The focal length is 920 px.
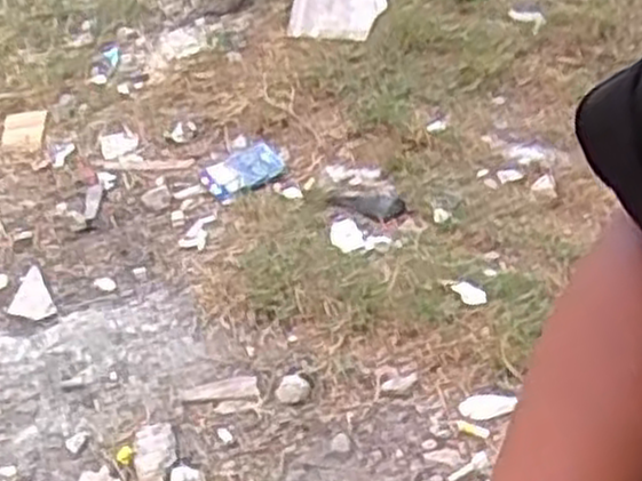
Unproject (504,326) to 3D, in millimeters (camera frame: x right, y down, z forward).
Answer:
(188, 89, 953)

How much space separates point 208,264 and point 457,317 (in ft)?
0.954

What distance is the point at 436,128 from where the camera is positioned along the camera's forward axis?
4.086 feet

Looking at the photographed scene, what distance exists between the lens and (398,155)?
1.210m

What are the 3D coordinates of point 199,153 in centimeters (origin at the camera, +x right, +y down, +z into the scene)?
(-16.4, -11.7, 123.9)

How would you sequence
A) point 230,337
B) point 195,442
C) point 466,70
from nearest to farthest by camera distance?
1. point 195,442
2. point 230,337
3. point 466,70

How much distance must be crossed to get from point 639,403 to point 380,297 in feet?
2.224

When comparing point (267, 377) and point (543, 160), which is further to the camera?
point (543, 160)

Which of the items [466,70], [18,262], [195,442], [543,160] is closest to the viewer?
[195,442]

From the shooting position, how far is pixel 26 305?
997 millimetres

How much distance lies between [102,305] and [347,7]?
67.4 cm

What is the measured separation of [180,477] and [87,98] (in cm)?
69.0

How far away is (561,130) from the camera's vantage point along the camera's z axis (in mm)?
1239

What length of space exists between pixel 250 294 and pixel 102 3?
27.88 inches

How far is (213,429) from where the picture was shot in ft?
2.896

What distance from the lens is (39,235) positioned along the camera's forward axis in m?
1.120

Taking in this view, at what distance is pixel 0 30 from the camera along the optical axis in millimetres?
1401

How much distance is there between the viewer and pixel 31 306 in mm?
996

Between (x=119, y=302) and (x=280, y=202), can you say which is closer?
(x=119, y=302)

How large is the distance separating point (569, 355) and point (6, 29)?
4.138ft

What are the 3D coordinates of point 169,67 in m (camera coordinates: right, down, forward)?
(-0.225, -0.256, 1.366)

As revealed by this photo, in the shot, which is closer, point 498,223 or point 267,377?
point 267,377

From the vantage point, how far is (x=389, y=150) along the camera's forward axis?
121.8 centimetres
